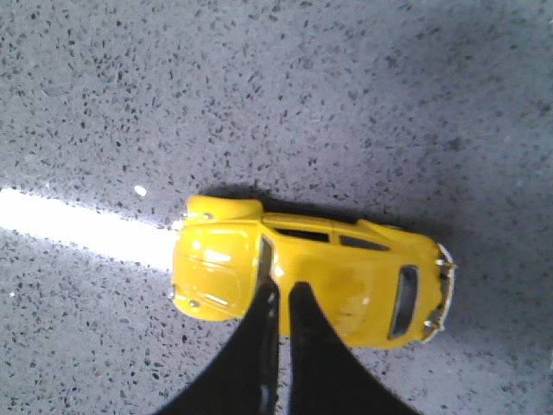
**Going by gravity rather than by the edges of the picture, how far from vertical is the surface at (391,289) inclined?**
67°.

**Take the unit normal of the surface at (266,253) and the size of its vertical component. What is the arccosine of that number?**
21°.

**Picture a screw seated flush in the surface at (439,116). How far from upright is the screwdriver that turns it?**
0°.

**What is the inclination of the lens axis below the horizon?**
85°.

